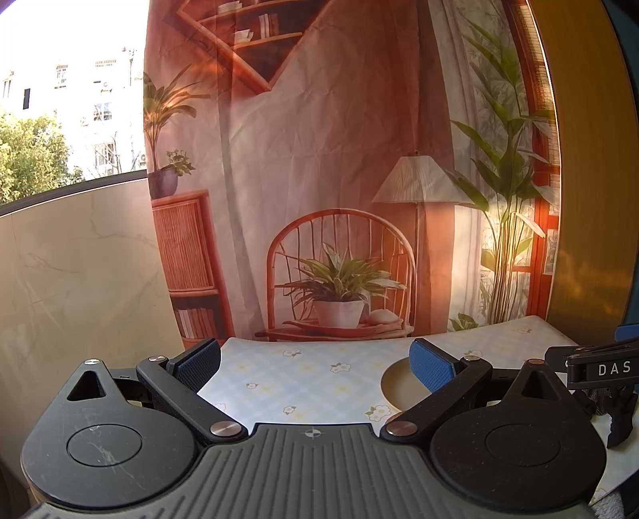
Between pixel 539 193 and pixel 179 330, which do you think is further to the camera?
pixel 179 330

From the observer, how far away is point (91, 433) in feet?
0.154

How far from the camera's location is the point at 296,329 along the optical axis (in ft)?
2.843

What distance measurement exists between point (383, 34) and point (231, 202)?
61.1 cm

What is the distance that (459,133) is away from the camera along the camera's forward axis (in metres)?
0.650

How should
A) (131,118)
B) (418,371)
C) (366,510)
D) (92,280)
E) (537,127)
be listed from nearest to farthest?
1. (366,510)
2. (418,371)
3. (537,127)
4. (92,280)
5. (131,118)

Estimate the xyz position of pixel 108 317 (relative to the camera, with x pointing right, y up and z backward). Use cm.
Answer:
(-71.8, -16.7, -86.4)

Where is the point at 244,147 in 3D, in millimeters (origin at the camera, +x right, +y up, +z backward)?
(-175, 311, -709)

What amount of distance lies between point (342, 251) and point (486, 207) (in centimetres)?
42.2

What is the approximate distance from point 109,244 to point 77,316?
273mm

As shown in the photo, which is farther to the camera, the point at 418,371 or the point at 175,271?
the point at 175,271

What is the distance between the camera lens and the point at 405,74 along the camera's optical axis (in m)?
0.615

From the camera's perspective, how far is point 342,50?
0.606 metres

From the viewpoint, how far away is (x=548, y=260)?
2.388ft

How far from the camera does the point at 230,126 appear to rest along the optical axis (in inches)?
27.27

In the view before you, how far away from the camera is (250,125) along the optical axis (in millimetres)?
690

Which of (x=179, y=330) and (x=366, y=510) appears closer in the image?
(x=366, y=510)

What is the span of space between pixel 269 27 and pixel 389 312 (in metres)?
0.858

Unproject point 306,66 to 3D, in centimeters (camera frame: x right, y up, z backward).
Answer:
(-1.6, 51.0, -62.9)

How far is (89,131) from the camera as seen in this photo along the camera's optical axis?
1.912 metres

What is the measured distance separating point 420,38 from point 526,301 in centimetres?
83.5

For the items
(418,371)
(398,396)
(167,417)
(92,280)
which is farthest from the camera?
(92,280)

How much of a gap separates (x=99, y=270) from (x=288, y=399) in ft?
2.524
